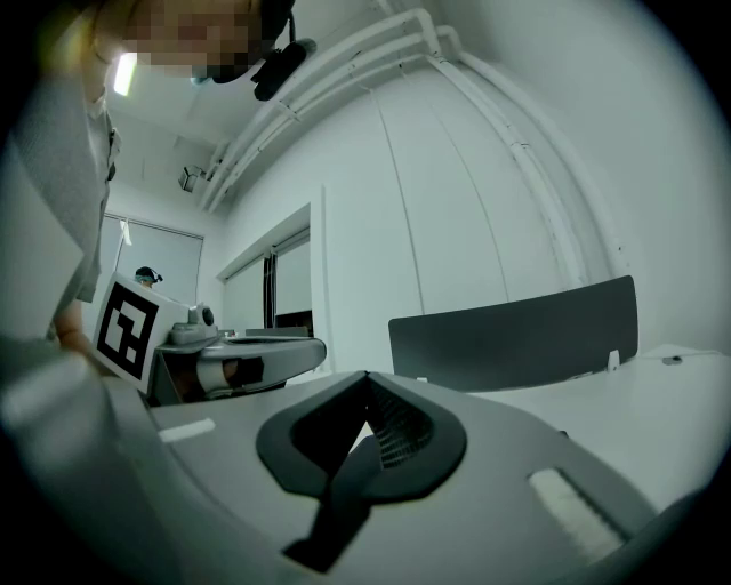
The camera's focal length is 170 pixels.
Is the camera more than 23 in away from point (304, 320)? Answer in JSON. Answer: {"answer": true}
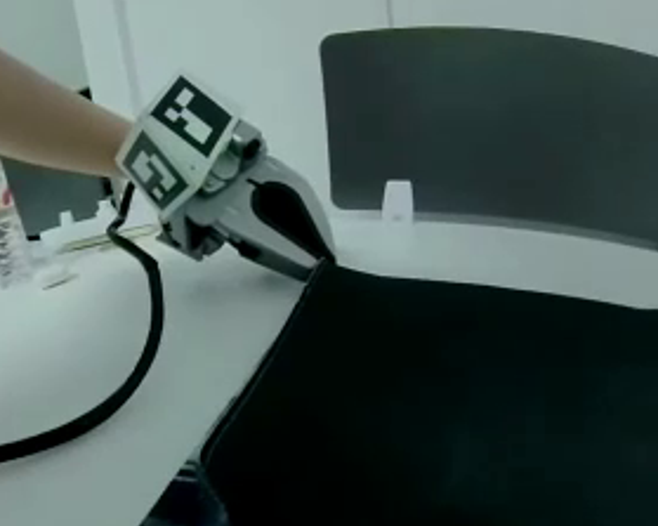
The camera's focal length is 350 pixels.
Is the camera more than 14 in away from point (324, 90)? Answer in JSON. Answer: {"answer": true}
